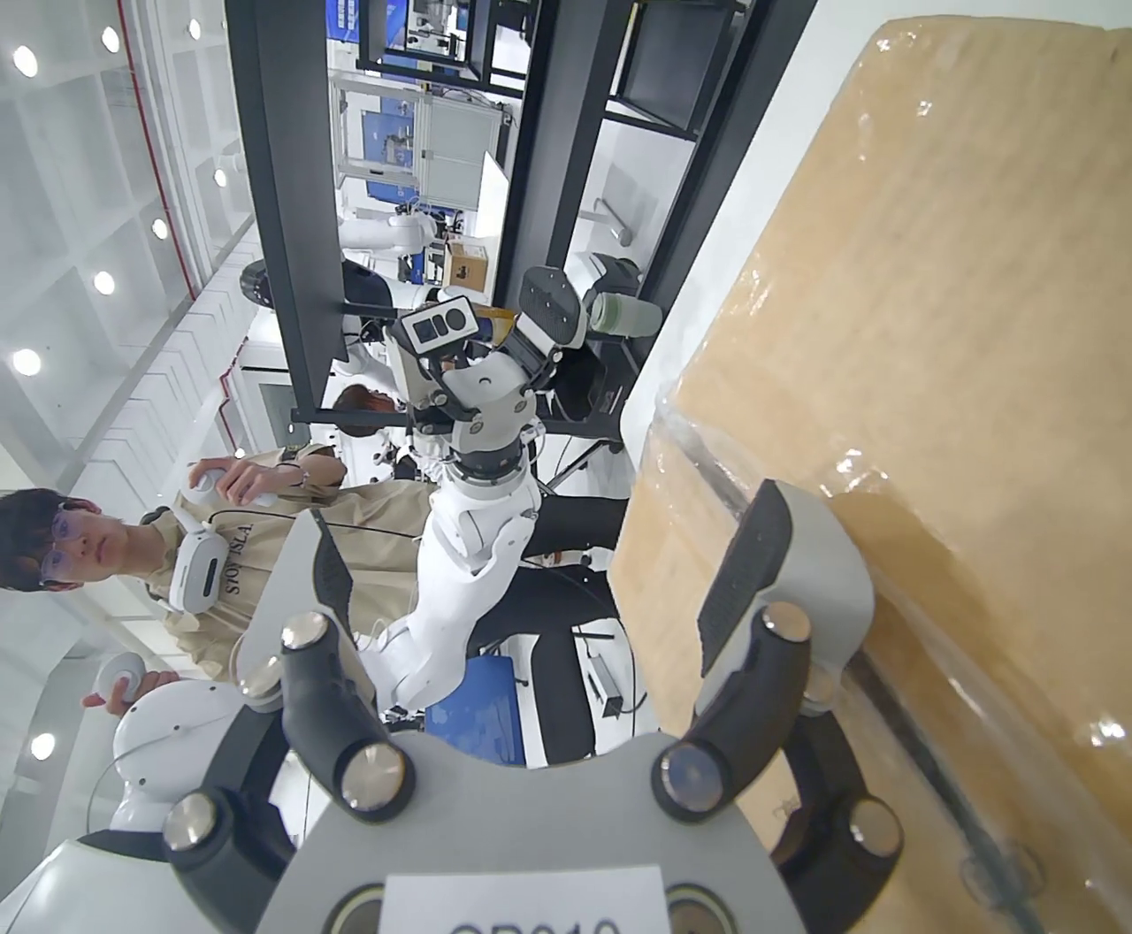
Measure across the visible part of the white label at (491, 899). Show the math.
Actual span ≈ 3.1 cm
Edge pixels: (384, 899), (665, 899)
Span in the image = 665 − 384 = 281 px
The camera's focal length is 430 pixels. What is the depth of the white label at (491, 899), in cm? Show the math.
Distance = focal length × actual span / span in the image = 430 × 3.1 / 281 = 4.7 cm
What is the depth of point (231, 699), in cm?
43.4
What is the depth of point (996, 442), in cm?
7.3
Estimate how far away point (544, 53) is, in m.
0.603
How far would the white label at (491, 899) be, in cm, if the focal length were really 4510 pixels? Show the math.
Distance = focal length × actual span / span in the image = 4510 × 3.1 / 281 = 49.8 cm
